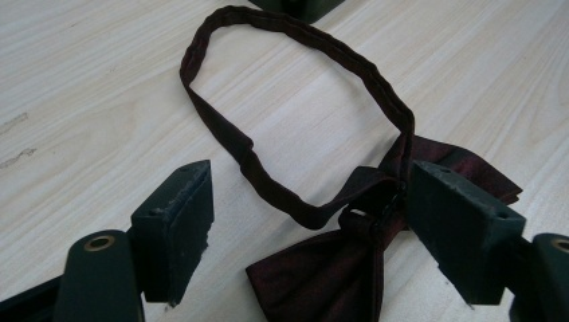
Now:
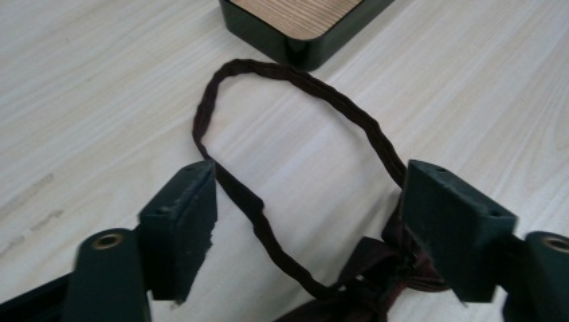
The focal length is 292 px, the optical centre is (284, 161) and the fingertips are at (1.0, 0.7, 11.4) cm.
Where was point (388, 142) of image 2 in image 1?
[387, 83]
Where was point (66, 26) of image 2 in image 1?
out of view
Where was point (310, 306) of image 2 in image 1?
[300, 246]
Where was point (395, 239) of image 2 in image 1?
[393, 171]
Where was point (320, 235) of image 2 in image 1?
[312, 179]
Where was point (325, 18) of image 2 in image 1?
out of view
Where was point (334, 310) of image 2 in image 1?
[326, 249]
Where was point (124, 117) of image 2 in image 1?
[108, 61]
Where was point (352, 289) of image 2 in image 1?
[346, 223]
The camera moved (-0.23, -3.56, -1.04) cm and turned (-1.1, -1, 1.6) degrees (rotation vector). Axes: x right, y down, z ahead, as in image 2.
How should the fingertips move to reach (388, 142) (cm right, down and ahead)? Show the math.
Same point in image 1: (387, 83)
Lens distortion: small
Without the rotation = (387, 83) rotated by (1.1, 1, -1.6) degrees = (391, 73)
Disparity in y = 73 - 142 = -69 px
Pixels from centre = 73 - 161 = -88 px
Depth = (focal length * move down - pixels from centre * move ahead) / disparity = (292 * (-3.56) - (-88) * (-1.04)) / (-69) = (-1039.52 - 91.52) / (-69) = -1131.04 / (-69) = 16.4 cm
Right of the camera = (x - centre x) * depth / focal length = (388 - 284) * 16.4 / 292 = 5.8 cm
Down from the camera = (y - centre y) * depth / focal length = (142 - 161) * 16.4 / 292 = -1.1 cm
Offset = (right, down, depth) - fingertips = (5.8, -1.1, 16.4) - (1.0, 0.7, 11.4) = (4.8, -1.8, 5.0) cm
If I closed now, would that point be between the fingertips? no
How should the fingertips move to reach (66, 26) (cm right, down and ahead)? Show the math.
Same point in image 1: out of view, so can't triangulate
Depth ~ 24.5 cm
Right of the camera ~ -18.5 cm
Down from the camera ~ -11.5 cm
Offset = (right, down, depth) - fingertips = (-18.5, -11.5, 24.5) - (1.0, 0.7, 11.4) = (-19.5, -12.2, 13.1) cm
If I closed now, would that point be between the fingertips? no
